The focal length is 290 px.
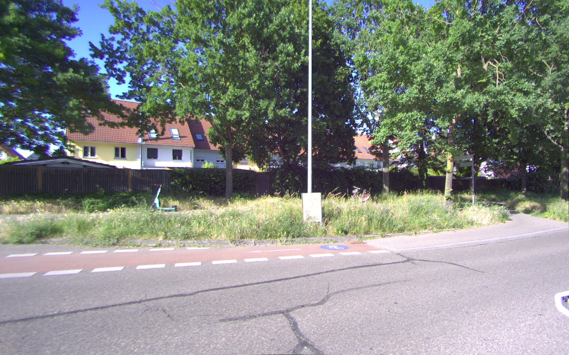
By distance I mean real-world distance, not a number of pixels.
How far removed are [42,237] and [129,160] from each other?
87.8 feet

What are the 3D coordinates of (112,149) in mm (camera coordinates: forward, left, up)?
(31215, 18646, 3113)

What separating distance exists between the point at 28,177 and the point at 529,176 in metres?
51.4

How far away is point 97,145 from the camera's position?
30.5m

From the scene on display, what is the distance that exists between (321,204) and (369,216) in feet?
5.35

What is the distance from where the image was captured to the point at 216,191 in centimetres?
1916

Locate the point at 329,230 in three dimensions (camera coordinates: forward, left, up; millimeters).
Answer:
(8777, -1293, -1483)

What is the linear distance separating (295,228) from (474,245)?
457 centimetres

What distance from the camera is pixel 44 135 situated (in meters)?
18.0

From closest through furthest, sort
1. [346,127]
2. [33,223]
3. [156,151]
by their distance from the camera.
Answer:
[33,223] < [346,127] < [156,151]

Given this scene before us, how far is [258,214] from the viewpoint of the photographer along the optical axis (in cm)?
907

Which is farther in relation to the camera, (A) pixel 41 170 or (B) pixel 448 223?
(A) pixel 41 170

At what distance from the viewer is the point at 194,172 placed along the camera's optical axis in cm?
1809

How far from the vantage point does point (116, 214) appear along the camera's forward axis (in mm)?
8716

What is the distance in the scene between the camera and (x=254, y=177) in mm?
20623

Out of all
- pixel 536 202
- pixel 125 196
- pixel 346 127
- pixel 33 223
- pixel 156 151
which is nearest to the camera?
pixel 33 223

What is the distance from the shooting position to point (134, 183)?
55.6 ft

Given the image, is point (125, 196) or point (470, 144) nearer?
point (125, 196)

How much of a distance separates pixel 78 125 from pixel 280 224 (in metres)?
10.7

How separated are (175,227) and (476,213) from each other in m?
11.4

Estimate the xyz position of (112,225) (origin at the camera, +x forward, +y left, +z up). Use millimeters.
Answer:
(8075, 4815, -1228)

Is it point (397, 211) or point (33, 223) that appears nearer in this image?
point (33, 223)

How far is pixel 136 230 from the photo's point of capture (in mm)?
8106
